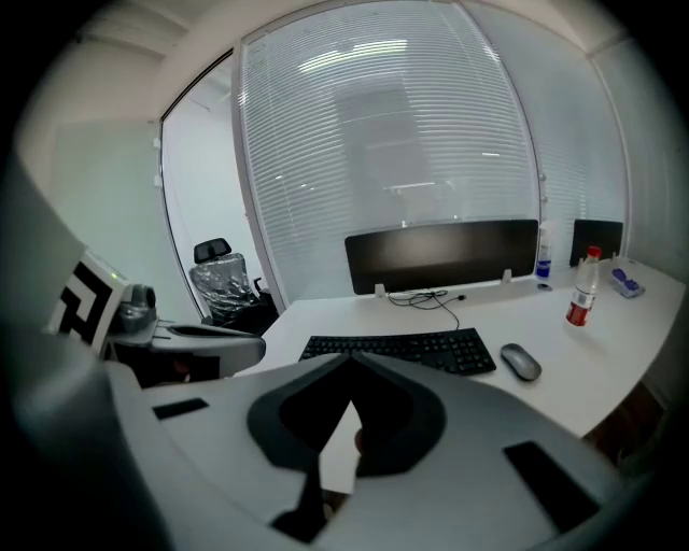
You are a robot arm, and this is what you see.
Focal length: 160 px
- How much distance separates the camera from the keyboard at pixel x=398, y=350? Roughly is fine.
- 34 centimetres
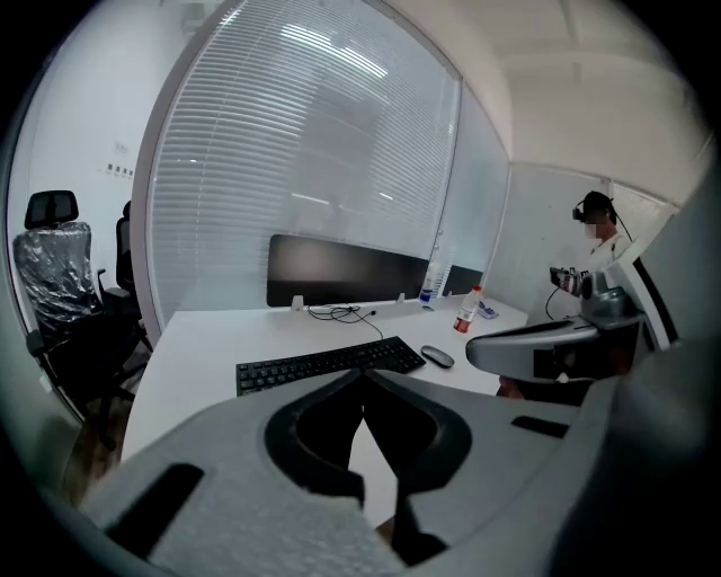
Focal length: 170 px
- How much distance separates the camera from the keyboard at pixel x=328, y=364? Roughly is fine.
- 35 centimetres
